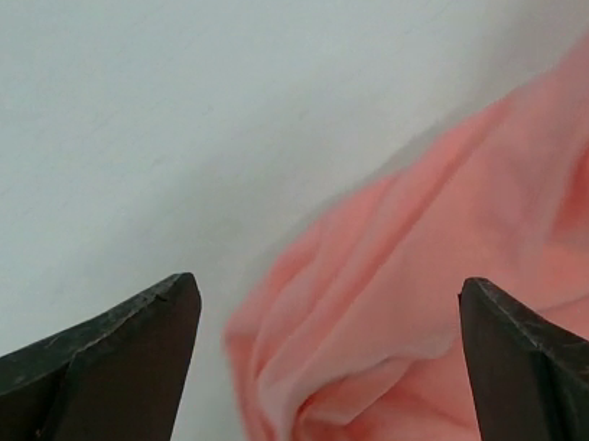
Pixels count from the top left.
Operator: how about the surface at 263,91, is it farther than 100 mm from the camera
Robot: yes
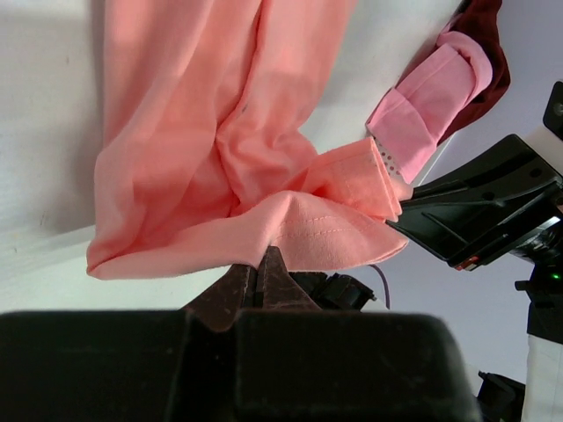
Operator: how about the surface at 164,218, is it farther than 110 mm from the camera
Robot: yes
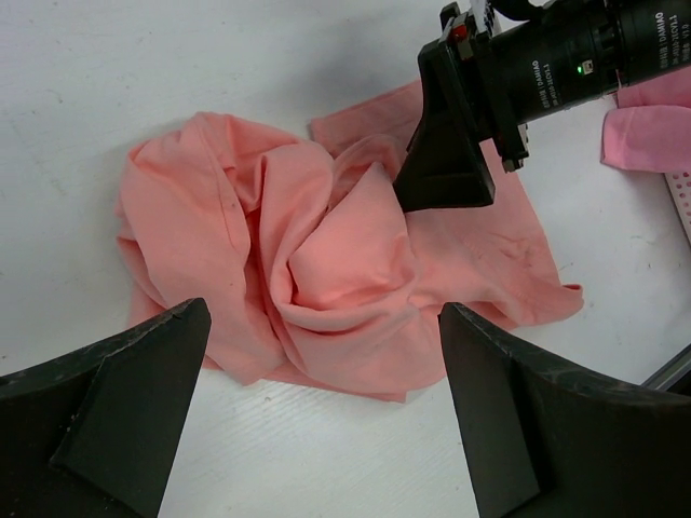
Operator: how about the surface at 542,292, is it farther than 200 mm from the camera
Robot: yes
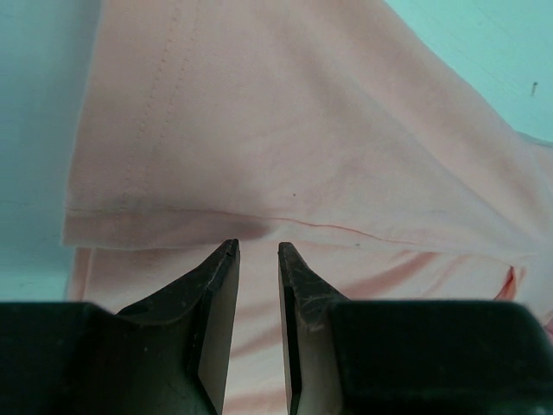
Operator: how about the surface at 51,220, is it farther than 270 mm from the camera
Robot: no
